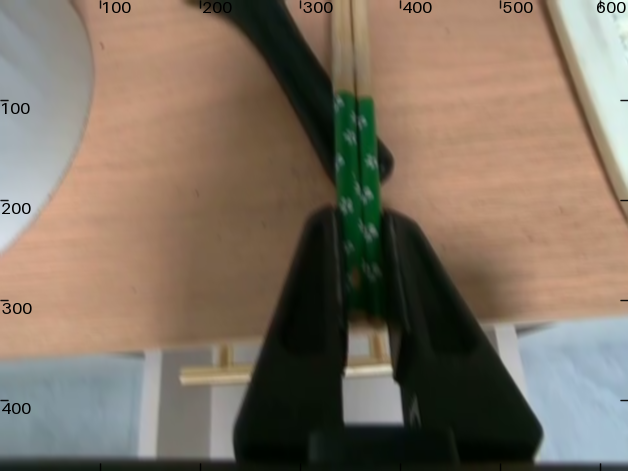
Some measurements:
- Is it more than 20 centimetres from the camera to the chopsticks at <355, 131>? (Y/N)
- N
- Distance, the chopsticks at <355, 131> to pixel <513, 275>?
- ~7.1 centimetres
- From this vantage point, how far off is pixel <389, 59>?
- ~16.6 centimetres
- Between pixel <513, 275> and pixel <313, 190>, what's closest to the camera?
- Pixel <513, 275>
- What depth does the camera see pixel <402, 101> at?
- ~16.1 centimetres
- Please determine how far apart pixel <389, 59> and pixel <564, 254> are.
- ~9.7 centimetres
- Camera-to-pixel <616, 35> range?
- ~15.0 centimetres
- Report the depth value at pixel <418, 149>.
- ~15.5 centimetres
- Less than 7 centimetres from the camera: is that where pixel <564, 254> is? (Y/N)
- N
